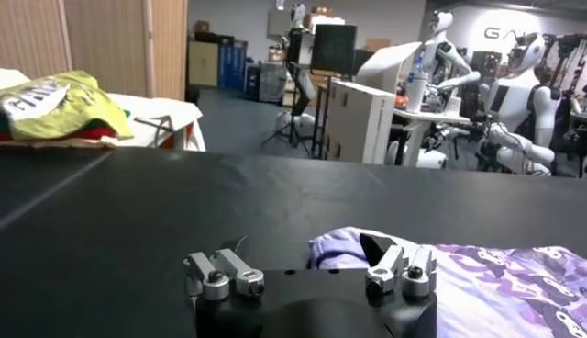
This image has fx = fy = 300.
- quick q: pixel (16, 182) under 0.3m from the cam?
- no
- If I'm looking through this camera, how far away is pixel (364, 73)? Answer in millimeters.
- ~2842mm
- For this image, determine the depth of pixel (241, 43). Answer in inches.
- ~273.3in
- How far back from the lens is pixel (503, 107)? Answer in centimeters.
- ~187.7cm
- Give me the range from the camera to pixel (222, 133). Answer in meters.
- ~3.747m
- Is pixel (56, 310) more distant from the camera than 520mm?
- no
